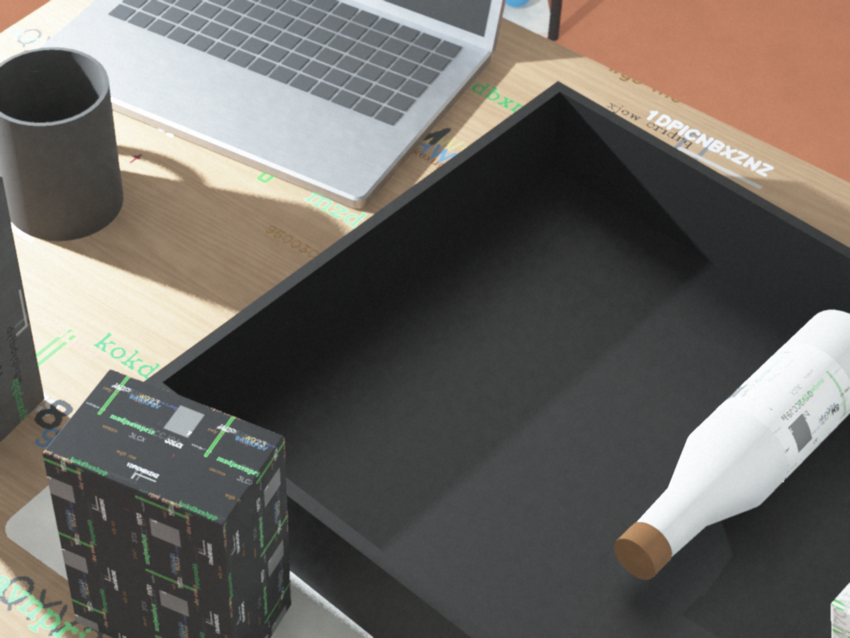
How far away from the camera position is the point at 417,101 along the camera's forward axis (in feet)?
4.440

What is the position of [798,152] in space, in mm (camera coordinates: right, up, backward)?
(555, 248, -2624)

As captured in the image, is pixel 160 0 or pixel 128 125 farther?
pixel 160 0

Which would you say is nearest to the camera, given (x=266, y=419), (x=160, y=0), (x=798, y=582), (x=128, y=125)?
(x=798, y=582)

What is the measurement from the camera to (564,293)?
1.229 metres

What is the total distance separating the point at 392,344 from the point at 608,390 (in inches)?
5.86

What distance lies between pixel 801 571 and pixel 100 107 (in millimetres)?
553

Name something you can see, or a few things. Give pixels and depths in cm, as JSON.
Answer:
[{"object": "mug", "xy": [61, 156], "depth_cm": 119.8}, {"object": "bottle", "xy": [749, 443], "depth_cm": 106.6}]

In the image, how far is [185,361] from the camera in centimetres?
107.9

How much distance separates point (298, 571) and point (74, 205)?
0.335 m

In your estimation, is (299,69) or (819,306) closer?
(819,306)

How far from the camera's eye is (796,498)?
111.2cm

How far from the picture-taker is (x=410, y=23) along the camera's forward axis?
142.0 centimetres

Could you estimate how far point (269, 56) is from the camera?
4.541 feet

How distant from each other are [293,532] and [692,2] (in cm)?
201.3

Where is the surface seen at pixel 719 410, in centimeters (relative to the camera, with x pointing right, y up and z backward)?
(18.3, -5.7, -109.5)

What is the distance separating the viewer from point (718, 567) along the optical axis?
3.523 ft

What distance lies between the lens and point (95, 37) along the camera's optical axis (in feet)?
4.575
